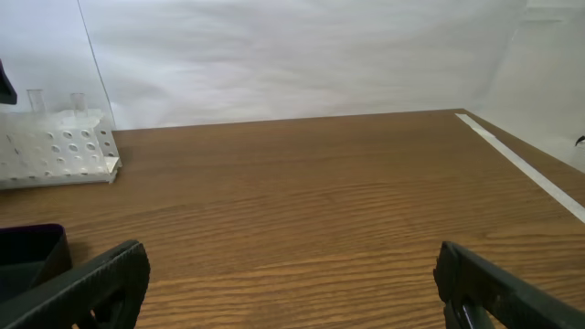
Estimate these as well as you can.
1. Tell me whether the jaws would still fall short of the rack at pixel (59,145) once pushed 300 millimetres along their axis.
No.
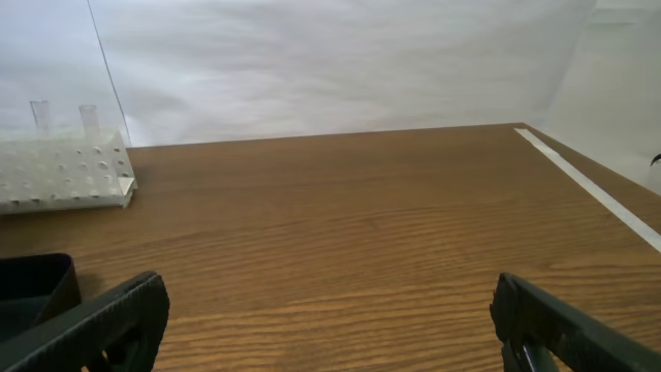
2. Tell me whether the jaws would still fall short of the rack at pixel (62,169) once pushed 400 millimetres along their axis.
No.
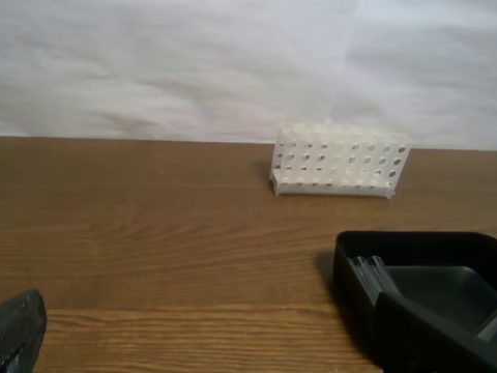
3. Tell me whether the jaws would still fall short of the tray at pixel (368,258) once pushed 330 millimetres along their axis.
No.
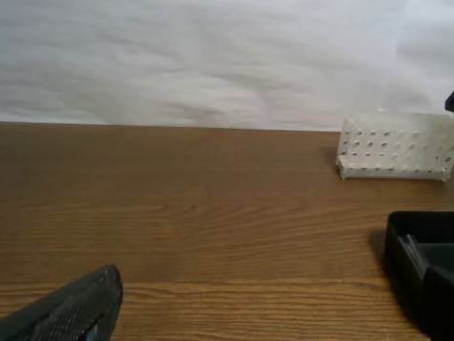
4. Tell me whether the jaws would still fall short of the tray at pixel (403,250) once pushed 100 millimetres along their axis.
Yes.
